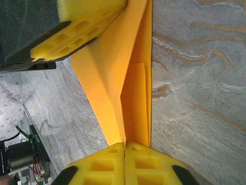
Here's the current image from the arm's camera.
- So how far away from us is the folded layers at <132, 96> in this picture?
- roughly 8.9 cm
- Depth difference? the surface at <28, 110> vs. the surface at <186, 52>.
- roughly 44.0 cm
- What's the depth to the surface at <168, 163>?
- roughly 6.5 cm
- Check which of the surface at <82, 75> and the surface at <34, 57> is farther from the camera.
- the surface at <82, 75>
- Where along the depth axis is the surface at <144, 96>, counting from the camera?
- roughly 8.3 cm
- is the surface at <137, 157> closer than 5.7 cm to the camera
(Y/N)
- N
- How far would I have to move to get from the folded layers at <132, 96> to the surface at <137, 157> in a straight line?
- roughly 3.4 cm
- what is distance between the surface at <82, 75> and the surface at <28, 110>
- roughly 46.3 cm
